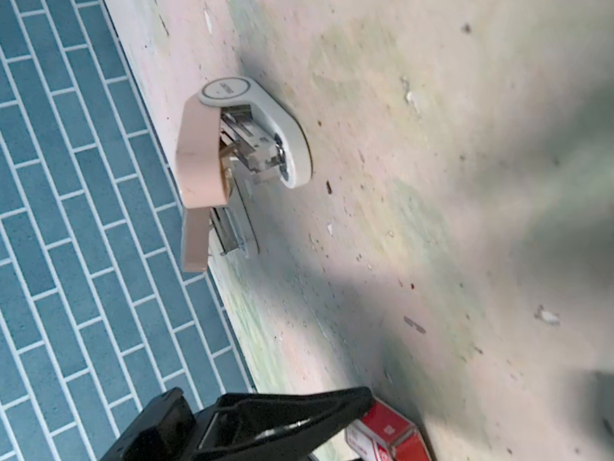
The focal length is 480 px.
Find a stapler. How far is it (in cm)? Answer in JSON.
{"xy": [240, 128], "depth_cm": 19.8}
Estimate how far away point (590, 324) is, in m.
0.089
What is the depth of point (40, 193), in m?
0.741
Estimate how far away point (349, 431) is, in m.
0.207
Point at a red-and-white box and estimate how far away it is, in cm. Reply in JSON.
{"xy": [385, 438], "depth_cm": 17.8}
